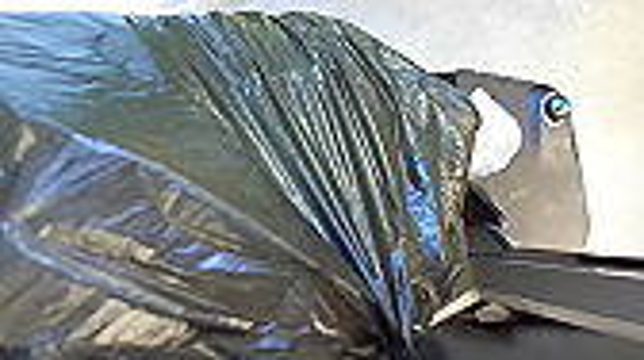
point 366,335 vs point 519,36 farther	Point 519,36.
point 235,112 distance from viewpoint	0.15m.
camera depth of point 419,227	0.15m.
